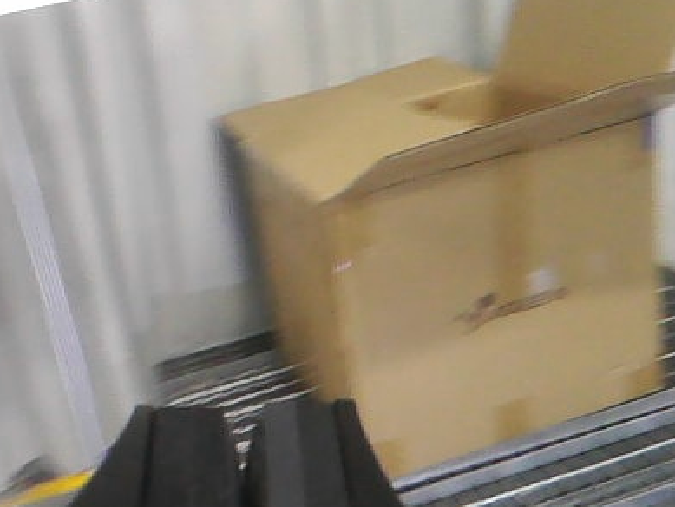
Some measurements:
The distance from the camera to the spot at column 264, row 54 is 165 cm.
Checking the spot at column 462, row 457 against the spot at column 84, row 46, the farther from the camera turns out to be the spot at column 84, row 46.
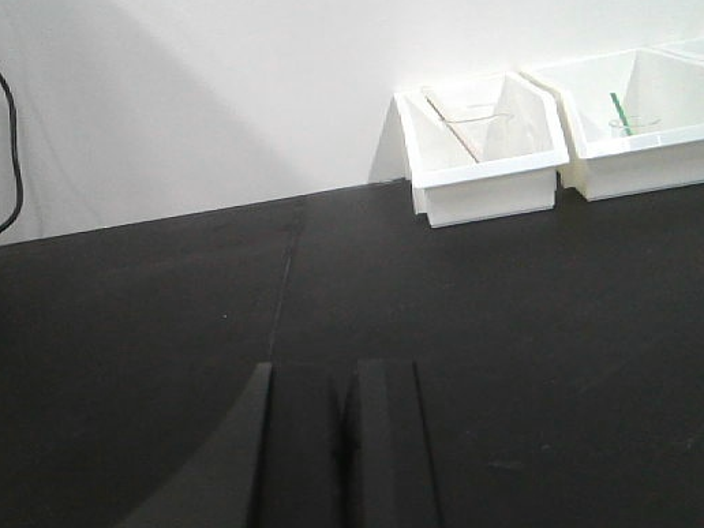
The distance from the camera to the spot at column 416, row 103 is 78 cm.
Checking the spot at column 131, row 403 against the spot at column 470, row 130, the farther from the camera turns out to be the spot at column 470, row 130.
